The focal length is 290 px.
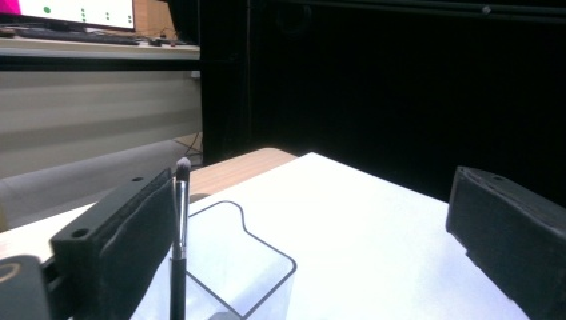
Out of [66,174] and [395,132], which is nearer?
[395,132]

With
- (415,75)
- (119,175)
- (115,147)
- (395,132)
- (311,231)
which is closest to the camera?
(311,231)

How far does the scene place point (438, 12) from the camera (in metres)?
0.918

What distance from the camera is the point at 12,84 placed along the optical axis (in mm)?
1039

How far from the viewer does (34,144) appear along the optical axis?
1.153 m

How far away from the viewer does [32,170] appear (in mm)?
1179

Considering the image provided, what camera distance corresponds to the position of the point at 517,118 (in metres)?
0.882

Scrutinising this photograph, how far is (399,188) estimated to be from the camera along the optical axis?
46.4 centimetres

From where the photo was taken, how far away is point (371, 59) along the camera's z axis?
111.4 cm

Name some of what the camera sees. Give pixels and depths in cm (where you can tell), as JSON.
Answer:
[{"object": "brush", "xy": [180, 215]}, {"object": "box", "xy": [246, 267], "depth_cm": 18.6}]

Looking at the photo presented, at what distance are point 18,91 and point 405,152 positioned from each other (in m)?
1.467

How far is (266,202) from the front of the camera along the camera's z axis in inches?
14.95

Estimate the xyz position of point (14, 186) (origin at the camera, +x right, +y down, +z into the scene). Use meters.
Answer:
(-1.224, 0.117, 1.307)

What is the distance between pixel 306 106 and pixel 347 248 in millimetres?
1096

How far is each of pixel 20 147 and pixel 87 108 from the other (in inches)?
11.03

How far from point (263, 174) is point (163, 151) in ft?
5.409

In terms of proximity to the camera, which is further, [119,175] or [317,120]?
[119,175]

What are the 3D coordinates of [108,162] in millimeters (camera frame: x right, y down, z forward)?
(-1004, 10, 1656)
